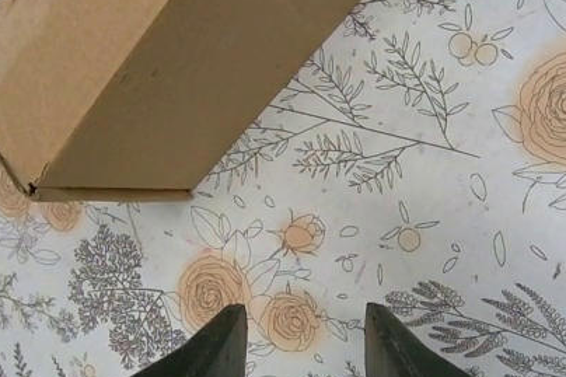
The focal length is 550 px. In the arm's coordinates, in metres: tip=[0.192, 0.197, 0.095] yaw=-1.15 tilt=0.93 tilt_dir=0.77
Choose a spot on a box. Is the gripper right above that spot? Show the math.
Box: pixel (152, 25)
Where the gripper would land: (392, 289)
Error right in the image ~ -0.043 m
Error up in the image ~ 0.082 m
Image right, in the arm's axes = (cos(yaw), sin(yaw)) = (cos(-1.15), sin(-1.15)) = (0.408, -0.913)
Image up, in the arm's axes = (-sin(yaw), cos(yaw)) = (0.913, 0.408)
Move = error right * image right + error up * image up = -0.043 * (0.408, -0.913) + 0.082 * (0.913, 0.408) = (0.057, 0.073) m
Target = tip + move = (0.192, 0.197) + (0.057, 0.073) = (0.249, 0.270) m
Length of the move = sqrt(0.057**2 + 0.073**2) = 0.093 m
Lined up (within 0.02 m)? 0.093 >= 0.02, so no
